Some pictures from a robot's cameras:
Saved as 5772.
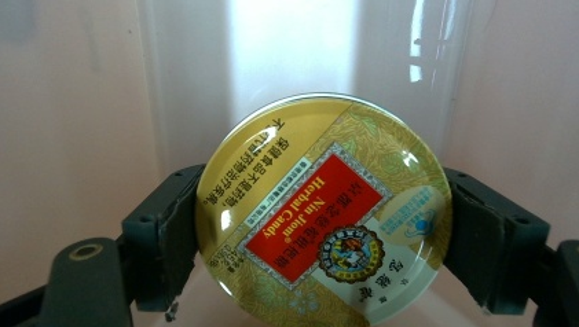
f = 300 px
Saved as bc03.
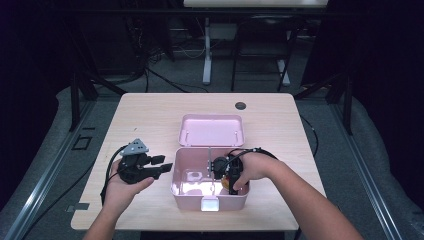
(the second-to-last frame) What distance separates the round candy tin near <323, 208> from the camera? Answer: 0.071 meters or so.
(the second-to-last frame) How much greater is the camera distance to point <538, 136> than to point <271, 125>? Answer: It's 0.086 meters deeper.
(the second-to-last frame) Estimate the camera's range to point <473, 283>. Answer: It's about 0.069 meters away.
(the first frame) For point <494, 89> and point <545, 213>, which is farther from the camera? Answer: Point <545, 213> is further away.
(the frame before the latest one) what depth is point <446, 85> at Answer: Maybe 0.141 meters.
